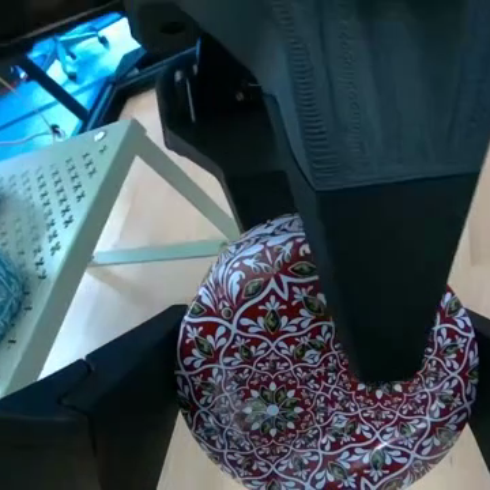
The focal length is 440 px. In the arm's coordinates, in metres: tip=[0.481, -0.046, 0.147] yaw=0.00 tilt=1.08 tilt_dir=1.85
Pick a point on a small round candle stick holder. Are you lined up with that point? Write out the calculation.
Small round candle stick holder: pixel (286, 381)
Where the gripper would land if it went straight down: (316, 326)
Gap right in the image ≈ -0.001 m
Gap up in the image ≈ -0.019 m
Image right, in the arm's axes = (cos(yaw), sin(yaw)) = (cos(0.00), sin(0.00)) = (1.000, 0.000)
Image up, in the arm's axes = (-sin(yaw), cos(yaw)) = (0.000, 1.000)
Move = gap right * image right + gap up * image up = -0.001 * (1.000, 0.000) + (-0.019) * (0.000, 1.000) = (-0.001, -0.019) m
Goal = tip + move = (0.481, -0.046) + (-0.001, -0.019) = (0.480, -0.065) m
Length of the move = sqrt((-0.001)^2 + (-0.019)^2) = 0.019 m
Lined up (within 0.02 m)? 0.019 < 0.02, so yes
